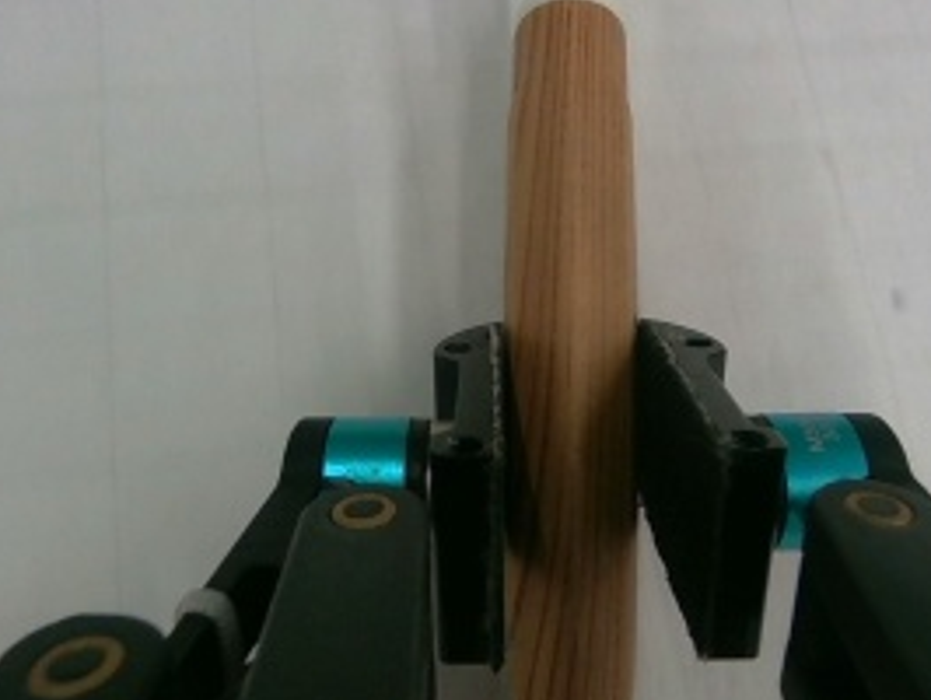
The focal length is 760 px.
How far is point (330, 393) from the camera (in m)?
0.110
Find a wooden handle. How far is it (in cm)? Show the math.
Position in the image: (568, 204)
Edge pixels: (516, 388), (631, 388)
Apparent span = 631 - 516 = 115 px
Real span ≈ 1.3 cm
Depth = focal length * real span / apparent span = 760 * 1.3 / 115 = 8.6 cm
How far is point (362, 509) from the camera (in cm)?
6.3
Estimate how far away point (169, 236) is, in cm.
11.3
